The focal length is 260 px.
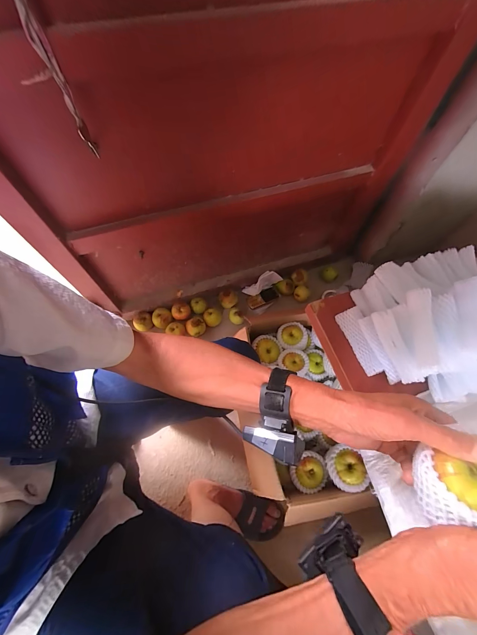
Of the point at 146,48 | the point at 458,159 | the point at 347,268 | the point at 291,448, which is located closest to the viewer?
the point at 291,448

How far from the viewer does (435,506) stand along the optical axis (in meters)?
0.241

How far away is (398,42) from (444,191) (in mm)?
461

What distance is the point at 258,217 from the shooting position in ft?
2.439

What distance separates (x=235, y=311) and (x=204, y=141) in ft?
1.724

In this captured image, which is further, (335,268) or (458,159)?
(335,268)

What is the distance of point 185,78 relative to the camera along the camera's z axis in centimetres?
36.6

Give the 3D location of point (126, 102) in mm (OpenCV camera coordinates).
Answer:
(-169, -326, 398)

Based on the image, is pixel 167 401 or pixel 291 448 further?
pixel 167 401

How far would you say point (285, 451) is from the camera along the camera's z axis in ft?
0.965

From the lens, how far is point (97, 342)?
0.932 feet

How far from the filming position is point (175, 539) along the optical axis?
0.369m

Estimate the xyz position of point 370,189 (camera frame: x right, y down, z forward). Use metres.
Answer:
(0.385, -0.373, 0.766)

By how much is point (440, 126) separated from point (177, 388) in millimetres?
851

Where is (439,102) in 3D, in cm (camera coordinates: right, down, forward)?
(46.0, -49.1, 60.2)

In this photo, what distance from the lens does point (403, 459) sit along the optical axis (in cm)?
30.6

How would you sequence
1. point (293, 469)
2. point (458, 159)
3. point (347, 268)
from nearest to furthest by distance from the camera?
1. point (293, 469)
2. point (458, 159)
3. point (347, 268)

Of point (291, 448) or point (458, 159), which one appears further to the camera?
point (458, 159)

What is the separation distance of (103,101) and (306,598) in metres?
0.661

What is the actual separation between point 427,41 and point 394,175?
313 mm

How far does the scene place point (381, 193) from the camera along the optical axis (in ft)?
2.617

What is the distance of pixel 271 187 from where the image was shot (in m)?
0.682

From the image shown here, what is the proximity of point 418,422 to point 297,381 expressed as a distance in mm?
120
